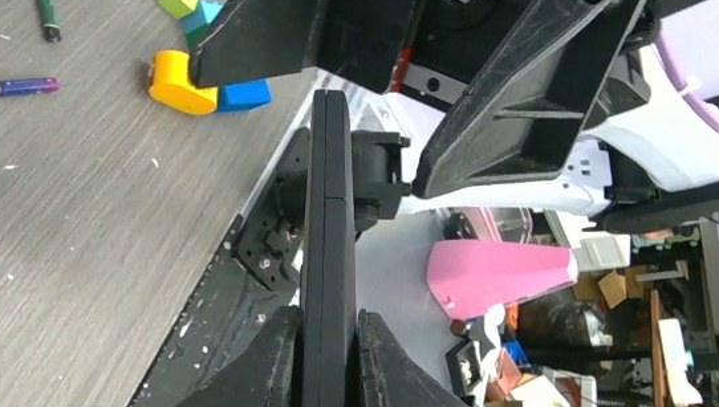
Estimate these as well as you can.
Input: Give me the range from the camera to the surface at (16, 129).
Options: 18.7cm | 39.8cm
Output: 39.8cm
Input: Give me the range from the camera to the surface at (499, 60).
Options: 17.3cm | 37.9cm | 7.9cm
Output: 17.3cm
Input: Give me the range from the camera to the surface at (89, 206).
Options: 25.0cm | 43.2cm
Output: 43.2cm
Input: Give me the range from the camera to the surface at (604, 19).
Options: 11.3cm | 19.6cm
Output: 19.6cm
